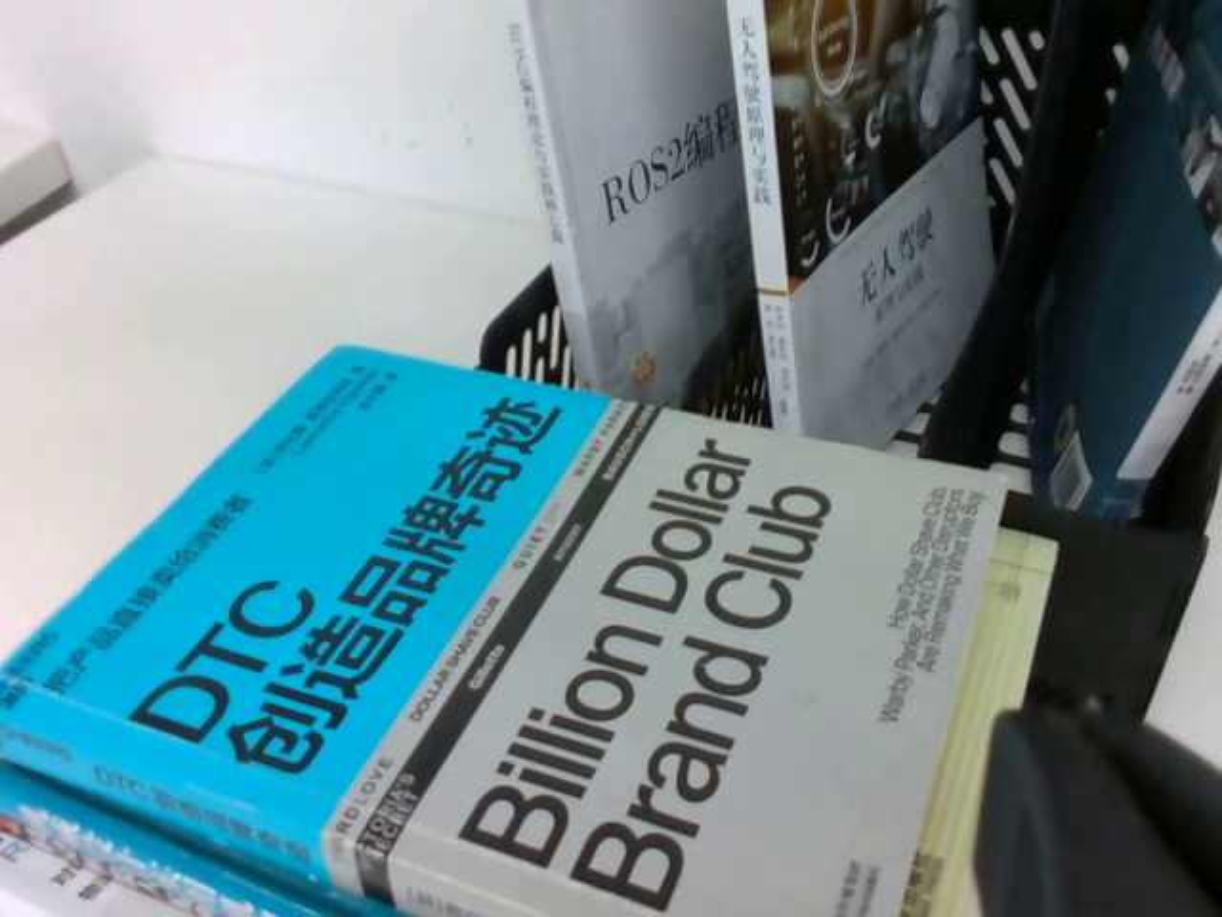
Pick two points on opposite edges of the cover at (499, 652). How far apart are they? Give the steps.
True size: about 22.7 cm
Edge pixels: (101, 573), (942, 741)
Size in the image = sqrt((942 - 101)^2 + (741 - 573)^2) = 858 px
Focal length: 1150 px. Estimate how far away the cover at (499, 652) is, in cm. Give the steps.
Depth = focal length * true size / size in the image = 1150 * 22.7 / 858 = 30.4 cm
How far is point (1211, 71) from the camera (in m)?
0.398
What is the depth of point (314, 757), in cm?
27.3
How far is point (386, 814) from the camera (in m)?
0.260
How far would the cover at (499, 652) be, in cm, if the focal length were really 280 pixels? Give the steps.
Depth = focal length * true size / size in the image = 280 * 22.7 / 858 = 7.4 cm
